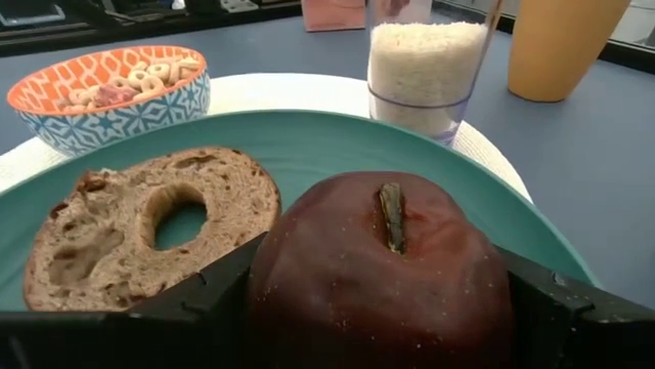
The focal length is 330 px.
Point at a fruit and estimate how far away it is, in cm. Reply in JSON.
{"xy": [381, 269], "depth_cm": 6.4}
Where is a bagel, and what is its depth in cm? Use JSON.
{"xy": [143, 223], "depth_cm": 14.8}
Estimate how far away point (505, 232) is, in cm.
13.9
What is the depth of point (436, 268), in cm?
6.5
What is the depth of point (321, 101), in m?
0.294
